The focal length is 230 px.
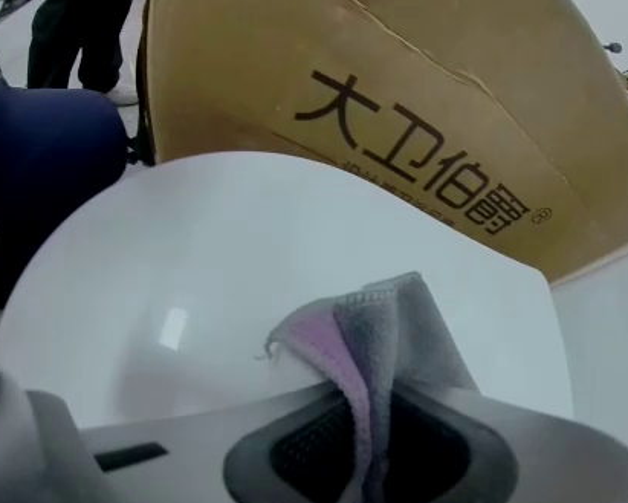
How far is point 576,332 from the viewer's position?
0.155 meters

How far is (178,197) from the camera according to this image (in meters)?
0.135

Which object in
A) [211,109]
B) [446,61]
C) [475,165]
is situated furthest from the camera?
[211,109]

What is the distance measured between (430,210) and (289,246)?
0.246m

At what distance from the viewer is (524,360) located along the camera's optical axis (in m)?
0.138

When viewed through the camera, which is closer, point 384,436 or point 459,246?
point 384,436

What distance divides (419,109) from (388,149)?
5.9cm

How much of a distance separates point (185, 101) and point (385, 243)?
0.312m

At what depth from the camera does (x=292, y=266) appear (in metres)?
0.143

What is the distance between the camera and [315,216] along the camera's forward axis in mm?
161

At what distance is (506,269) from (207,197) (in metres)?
0.275

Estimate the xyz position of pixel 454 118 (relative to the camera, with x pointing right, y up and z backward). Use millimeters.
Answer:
(141, 148, -200)

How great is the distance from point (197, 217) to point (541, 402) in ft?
1.015

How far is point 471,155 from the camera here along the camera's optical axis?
0.222 meters

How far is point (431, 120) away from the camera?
211 millimetres

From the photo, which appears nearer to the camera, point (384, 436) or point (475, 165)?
point (384, 436)

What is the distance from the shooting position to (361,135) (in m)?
0.253

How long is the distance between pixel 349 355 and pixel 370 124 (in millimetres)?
242

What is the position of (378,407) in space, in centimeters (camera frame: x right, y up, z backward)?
(2.4, -6.5, -8.1)

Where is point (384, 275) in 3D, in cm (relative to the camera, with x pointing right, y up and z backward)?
(4.9, -1.7, -15.5)

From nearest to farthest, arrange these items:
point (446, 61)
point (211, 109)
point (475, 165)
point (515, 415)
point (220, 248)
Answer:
point (515, 415) → point (220, 248) → point (446, 61) → point (475, 165) → point (211, 109)

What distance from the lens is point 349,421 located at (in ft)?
0.258

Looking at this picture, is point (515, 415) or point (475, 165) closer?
point (515, 415)
